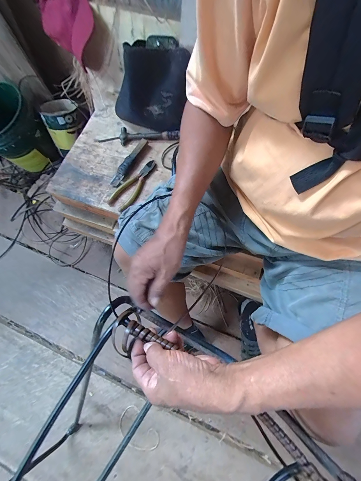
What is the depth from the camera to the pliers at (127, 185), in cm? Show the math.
Edge pixels: (110, 205), (155, 161)
Physical span across the view ~ 16.8 cm
Span in pixels = sqrt((155 - 110)**2 + (205 - 161)**2) = 63 px
Focal length ~ 200 px
Depth = focal length * physical span / span in pixels = 200 * 16.8 / 63 = 53.3 cm
